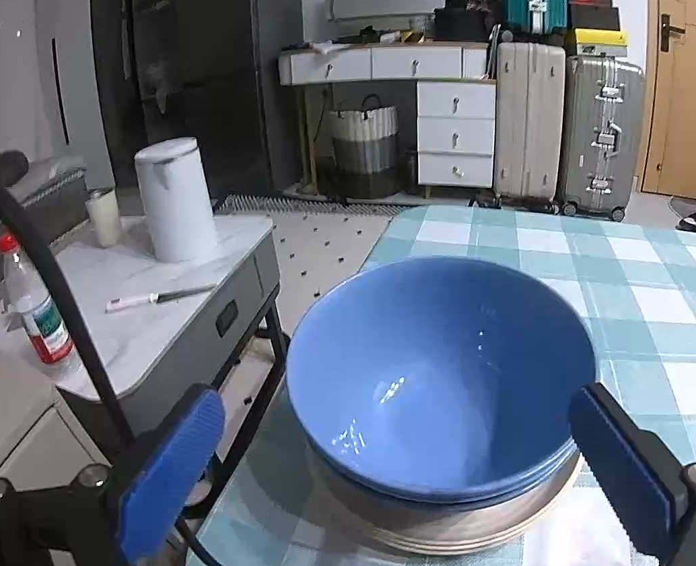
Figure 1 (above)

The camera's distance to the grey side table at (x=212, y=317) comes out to 68.6cm.
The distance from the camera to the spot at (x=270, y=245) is 90.2cm.
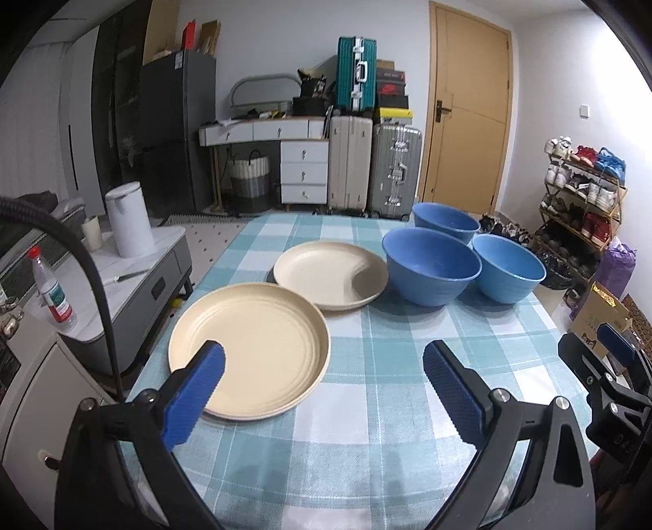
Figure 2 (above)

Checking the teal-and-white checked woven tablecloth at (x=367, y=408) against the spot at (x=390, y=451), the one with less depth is the spot at (x=390, y=451).
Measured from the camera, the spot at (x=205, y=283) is 41.0cm away.
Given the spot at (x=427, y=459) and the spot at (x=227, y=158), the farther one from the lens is the spot at (x=227, y=158).
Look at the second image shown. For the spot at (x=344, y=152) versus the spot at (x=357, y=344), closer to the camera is the spot at (x=357, y=344).
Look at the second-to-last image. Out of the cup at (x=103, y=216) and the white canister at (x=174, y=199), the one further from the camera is the cup.
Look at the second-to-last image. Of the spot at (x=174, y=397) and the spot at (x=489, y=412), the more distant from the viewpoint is the spot at (x=174, y=397).
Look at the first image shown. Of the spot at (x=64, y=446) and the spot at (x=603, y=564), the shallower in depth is the spot at (x=603, y=564).
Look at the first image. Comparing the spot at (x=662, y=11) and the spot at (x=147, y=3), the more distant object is the spot at (x=147, y=3).
